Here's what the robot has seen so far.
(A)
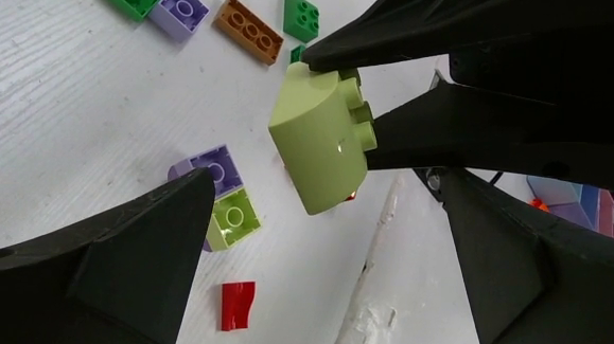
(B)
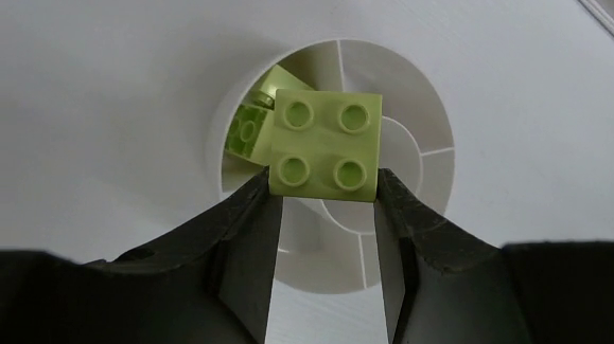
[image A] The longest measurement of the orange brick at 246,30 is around 6.7 cm.
